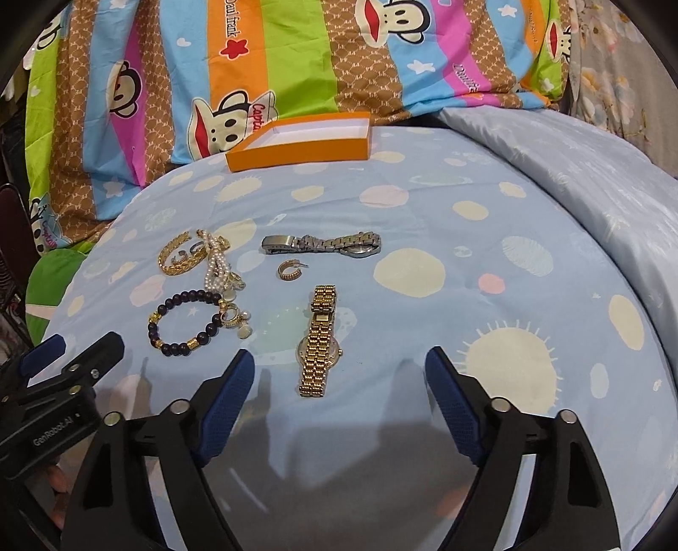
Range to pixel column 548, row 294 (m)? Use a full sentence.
The distance from the camera to pixel column 548, row 294 is 0.144 meters.
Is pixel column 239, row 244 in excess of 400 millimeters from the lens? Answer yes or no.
no
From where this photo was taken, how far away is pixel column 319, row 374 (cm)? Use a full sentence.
Along the camera's viewing axis, pixel column 319, row 374 is 12.9 centimeters out.
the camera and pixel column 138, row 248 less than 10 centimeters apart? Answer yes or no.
no
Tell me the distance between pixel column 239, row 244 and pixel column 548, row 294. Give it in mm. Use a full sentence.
The distance separating pixel column 239, row 244 and pixel column 548, row 294 is roughly 252 millimeters.
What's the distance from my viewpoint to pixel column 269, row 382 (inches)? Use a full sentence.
Pixel column 269, row 382 lies at roughly 5.2 inches from the camera.
